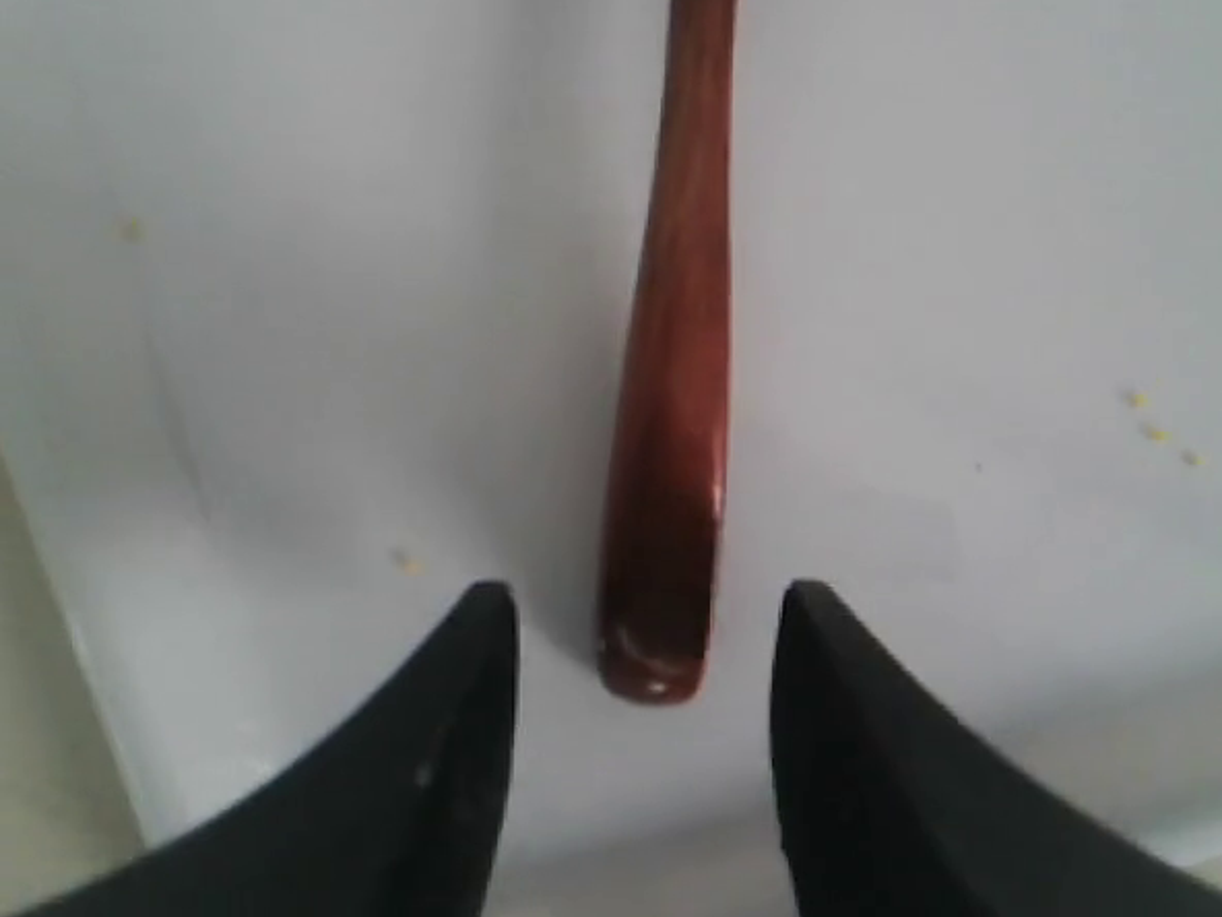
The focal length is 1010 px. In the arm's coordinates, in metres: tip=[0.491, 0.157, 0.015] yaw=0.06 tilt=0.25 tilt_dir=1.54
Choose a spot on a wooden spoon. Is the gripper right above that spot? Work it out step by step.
Wooden spoon: at (680, 407)
Going straight down, the gripper lands at: (649, 639)
Error right in the image ≈ 0.003 m
Error up in the image ≈ 0.029 m
Image right, in the arm's axes = (cos(yaw), sin(yaw)) = (cos(0.06), sin(0.06)) = (0.998, 0.060)
Image up, in the arm's axes = (-sin(yaw), cos(yaw)) = (-0.060, 0.998)
Move = error right × image right + error up × image up = 0.003 × (0.998, 0.060) + 0.029 × (-0.060, 0.998) = (0.001, 0.029) m
New position = tip + move = (0.491, 0.157) + (0.001, 0.029) = (0.492, 0.186) m
Length of the move = √(0.001² + 0.029²) = 0.029 m
Lined up (within 0.02 m)? 0.029 ≥ 0.02, so no
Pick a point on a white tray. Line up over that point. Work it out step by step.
White tray: at (1033, 242)
Going straight down, the gripper lands at: (649, 639)
Error right in the image ≈ 0.050 m
Error up in the image ≈ 0.050 m
Image right, in the arm's axes = (cos(yaw), sin(yaw)) = (cos(0.06), sin(0.06)) = (0.998, 0.060)
Image up, in the arm's axes = (-sin(yaw), cos(yaw)) = (-0.060, 0.998)
Move = error right × image right + error up × image up = 0.050 × (0.998, 0.060) + 0.050 × (-0.060, 0.998) = (0.047, 0.053) m
New position = tip + move = (0.491, 0.157) + (0.047, 0.053) = (0.538, 0.210) m
Length of the move = √(0.047² + 0.053²) = 0.071 m
Already lined up (within 0.02 m)? 0.071 ≥ 0.02, so no
